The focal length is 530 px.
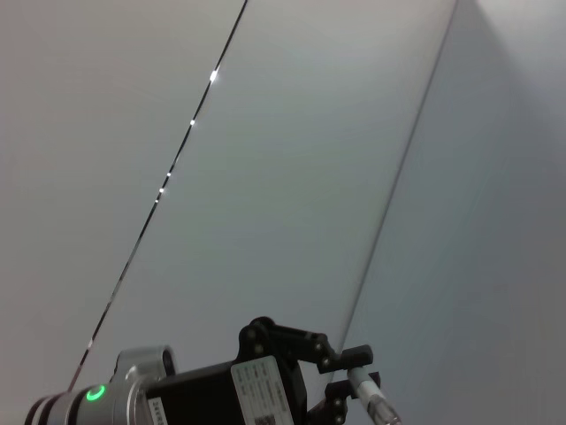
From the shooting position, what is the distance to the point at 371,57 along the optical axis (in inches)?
36.68

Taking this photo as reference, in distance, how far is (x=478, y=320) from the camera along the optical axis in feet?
2.094

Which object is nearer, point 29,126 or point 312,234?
point 29,126

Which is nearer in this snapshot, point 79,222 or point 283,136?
point 79,222

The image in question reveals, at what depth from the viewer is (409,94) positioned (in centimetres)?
94.6

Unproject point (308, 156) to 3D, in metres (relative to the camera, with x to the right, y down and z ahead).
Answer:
(0.032, -0.094, 0.869)

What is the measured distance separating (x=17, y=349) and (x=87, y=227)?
0.577 ft

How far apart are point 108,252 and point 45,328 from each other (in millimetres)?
124

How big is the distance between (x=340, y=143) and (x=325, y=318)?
28.6 centimetres

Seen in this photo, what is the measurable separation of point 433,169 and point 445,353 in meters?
0.306

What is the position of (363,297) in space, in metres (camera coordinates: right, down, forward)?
(0.119, 0.134, 0.861)

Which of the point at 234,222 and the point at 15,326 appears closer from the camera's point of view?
the point at 15,326

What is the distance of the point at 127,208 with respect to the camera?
2.504 feet

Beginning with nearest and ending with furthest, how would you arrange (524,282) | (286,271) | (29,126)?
(524,282), (29,126), (286,271)

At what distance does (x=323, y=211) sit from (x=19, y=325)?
1.509 feet

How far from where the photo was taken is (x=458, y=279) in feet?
2.284

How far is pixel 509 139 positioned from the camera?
72.8 cm

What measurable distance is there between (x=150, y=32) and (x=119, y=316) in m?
0.412

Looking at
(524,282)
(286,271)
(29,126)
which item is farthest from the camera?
(286,271)

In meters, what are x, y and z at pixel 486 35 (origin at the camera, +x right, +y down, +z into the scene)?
(0.321, -0.288, 0.876)

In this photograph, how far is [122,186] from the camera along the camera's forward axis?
2.506 ft

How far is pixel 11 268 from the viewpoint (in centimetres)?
68.8

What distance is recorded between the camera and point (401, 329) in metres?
0.748
